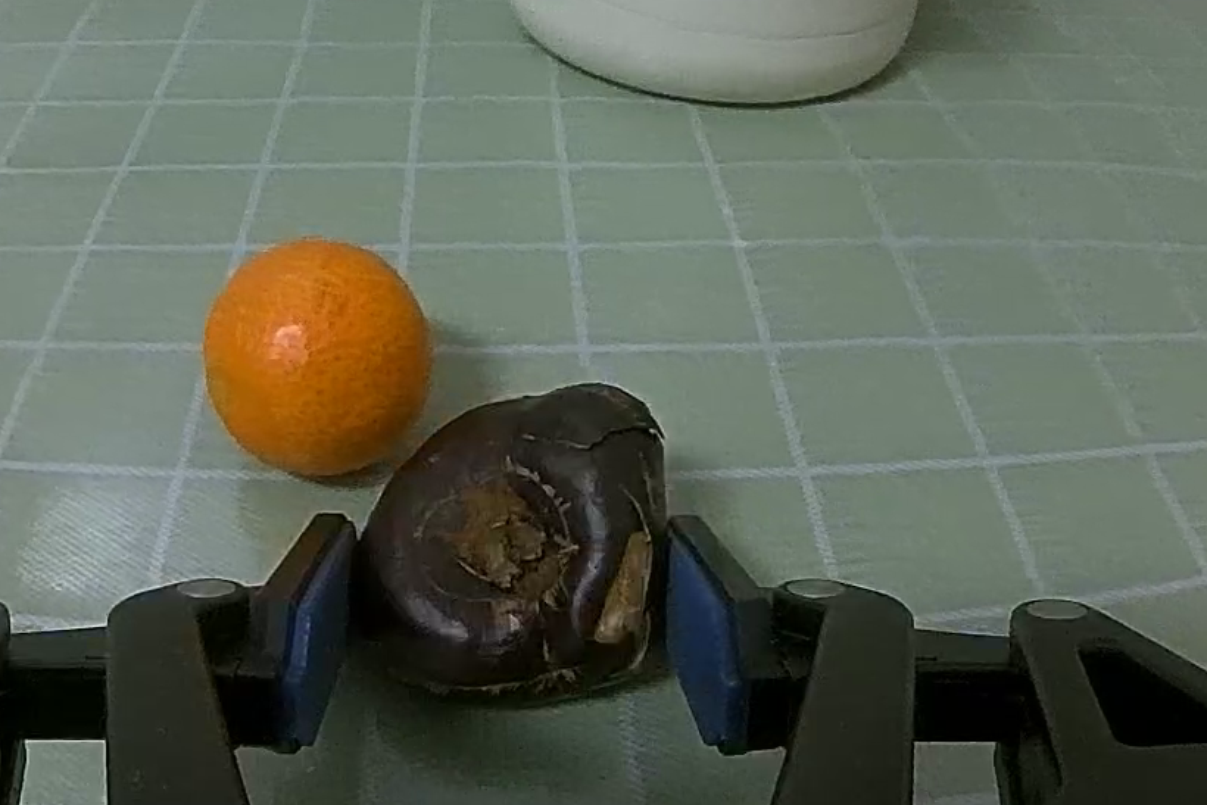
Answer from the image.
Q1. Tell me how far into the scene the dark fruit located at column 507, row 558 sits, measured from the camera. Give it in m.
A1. Estimated at 0.130 m.

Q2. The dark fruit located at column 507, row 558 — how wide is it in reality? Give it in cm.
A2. Around 3.9 cm, I'd say.

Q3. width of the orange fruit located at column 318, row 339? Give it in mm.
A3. Maybe 37 mm.

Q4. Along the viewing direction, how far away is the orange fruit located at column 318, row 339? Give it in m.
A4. Its depth is about 0.168 m.

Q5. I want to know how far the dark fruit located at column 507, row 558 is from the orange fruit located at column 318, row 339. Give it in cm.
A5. Somewhere around 5.4 cm.

